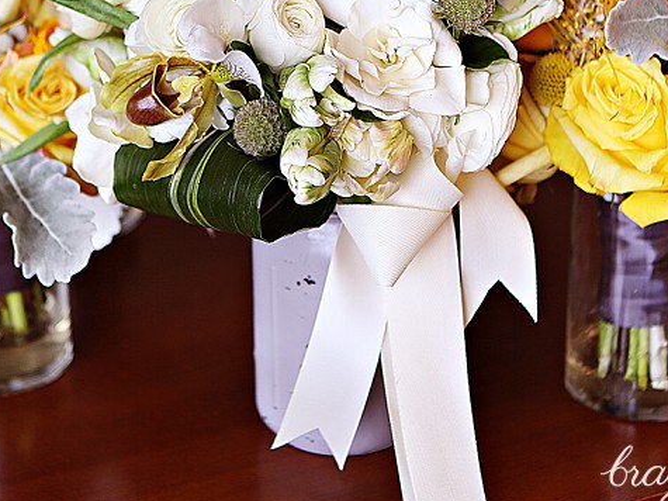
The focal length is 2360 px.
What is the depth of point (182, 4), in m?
1.19
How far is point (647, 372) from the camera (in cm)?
133.6
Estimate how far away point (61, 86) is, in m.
1.29
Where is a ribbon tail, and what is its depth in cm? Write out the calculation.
Location: (338, 356)
Opposite edges: (335, 460), (355, 244)
Size in the image = √((355 − 335)² + (460 − 244)²) = 217 px
True size ≈ 11.7 cm
Depth = focal length × true size / size in the image = 2360 × 11.7 / 217 = 127.2 cm
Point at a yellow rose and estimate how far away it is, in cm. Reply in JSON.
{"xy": [630, 138], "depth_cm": 122.3}
